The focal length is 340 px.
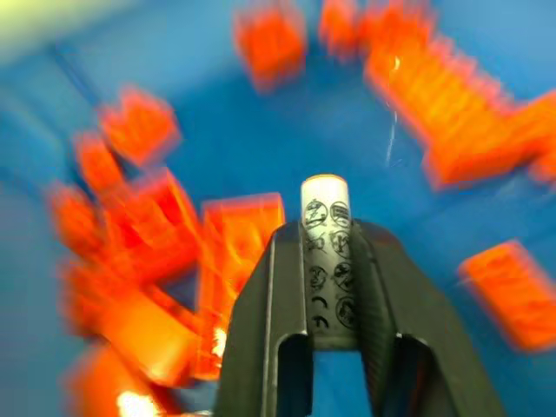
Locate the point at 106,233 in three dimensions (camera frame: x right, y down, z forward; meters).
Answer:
(-0.076, 0.011, 0.155)

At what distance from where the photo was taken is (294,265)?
72mm

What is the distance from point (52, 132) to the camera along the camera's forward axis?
19.9 cm

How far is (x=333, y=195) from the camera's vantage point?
0.102m

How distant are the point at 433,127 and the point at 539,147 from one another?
0.132 feet

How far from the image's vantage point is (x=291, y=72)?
20.1 cm

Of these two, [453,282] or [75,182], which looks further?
[75,182]

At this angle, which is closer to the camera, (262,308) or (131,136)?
(262,308)

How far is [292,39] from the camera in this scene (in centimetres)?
19.3

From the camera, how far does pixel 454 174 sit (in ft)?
0.464

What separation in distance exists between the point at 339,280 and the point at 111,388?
0.291 ft

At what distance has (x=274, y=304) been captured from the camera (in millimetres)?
64

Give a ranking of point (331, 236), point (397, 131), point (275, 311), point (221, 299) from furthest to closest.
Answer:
point (397, 131)
point (221, 299)
point (331, 236)
point (275, 311)

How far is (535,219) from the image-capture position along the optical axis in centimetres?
13.4

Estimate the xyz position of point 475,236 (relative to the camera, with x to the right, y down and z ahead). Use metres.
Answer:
(0.081, 0.011, 0.136)

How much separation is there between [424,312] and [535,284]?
0.277ft

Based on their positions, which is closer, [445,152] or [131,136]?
[445,152]

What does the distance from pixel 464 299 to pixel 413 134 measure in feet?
0.265

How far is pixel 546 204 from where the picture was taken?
13.6cm

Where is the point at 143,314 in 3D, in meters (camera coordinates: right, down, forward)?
(-0.047, 0.039, 0.125)

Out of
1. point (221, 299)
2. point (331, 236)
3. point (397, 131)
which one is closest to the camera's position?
point (331, 236)

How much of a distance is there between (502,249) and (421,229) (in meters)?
0.029

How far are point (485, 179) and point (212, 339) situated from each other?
129 mm
